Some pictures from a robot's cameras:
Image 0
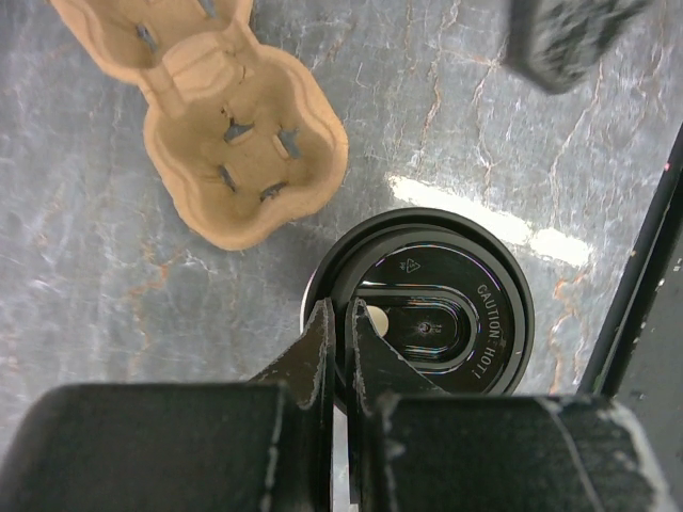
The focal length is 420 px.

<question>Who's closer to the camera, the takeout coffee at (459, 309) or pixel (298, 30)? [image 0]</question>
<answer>the takeout coffee at (459, 309)</answer>
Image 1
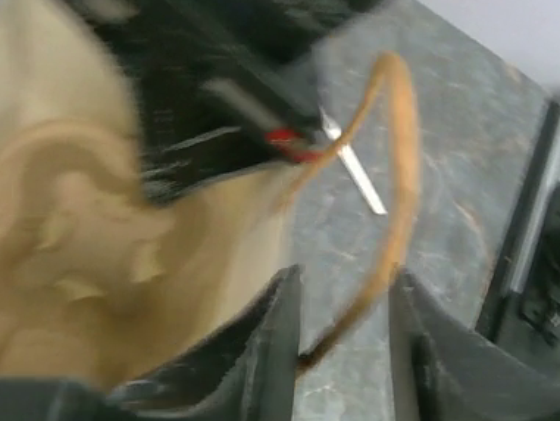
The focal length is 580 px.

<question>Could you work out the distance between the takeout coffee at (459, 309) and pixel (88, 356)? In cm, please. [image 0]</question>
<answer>25.7 centimetres</answer>
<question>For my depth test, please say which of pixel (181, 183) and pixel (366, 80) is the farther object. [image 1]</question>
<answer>pixel (366, 80)</answer>
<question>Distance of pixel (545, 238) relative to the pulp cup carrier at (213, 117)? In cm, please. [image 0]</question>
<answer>23.3 centimetres</answer>
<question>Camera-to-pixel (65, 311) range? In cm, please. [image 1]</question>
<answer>26.9 centimetres</answer>
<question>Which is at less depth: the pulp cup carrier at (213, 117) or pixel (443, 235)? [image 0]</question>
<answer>pixel (443, 235)</answer>
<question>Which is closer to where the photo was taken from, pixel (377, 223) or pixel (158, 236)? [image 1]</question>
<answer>pixel (158, 236)</answer>
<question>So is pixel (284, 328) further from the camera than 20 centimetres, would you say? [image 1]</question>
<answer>nope</answer>
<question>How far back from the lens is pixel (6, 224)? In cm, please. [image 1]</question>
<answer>24.8 centimetres</answer>
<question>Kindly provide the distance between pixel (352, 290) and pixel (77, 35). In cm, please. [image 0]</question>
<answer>22.3 centimetres</answer>
